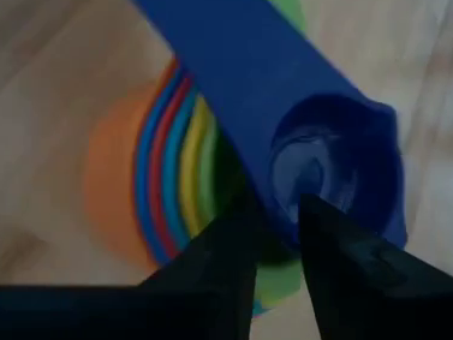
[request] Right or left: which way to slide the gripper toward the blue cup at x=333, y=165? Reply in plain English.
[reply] Right, judging by the image.
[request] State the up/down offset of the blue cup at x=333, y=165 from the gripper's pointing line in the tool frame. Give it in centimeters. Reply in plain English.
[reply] You need 0.9 cm up.
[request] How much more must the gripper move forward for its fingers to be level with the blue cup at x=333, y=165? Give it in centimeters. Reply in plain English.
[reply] Approximately 1.3 cm.
